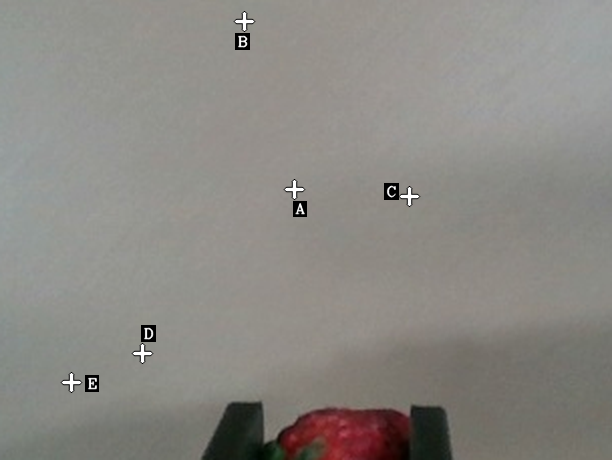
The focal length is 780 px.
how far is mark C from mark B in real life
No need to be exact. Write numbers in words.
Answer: seventy-two millimetres
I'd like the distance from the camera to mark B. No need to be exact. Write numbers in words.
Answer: two hundred thirty millimetres
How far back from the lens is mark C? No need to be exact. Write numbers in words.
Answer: two hundred thirty-four millimetres
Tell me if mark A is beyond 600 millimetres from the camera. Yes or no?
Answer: no
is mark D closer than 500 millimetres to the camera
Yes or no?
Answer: yes
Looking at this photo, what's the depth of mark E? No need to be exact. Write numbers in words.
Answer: two hundred thirty-five millimetres
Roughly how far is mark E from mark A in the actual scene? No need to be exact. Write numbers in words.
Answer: eighty-five millimetres
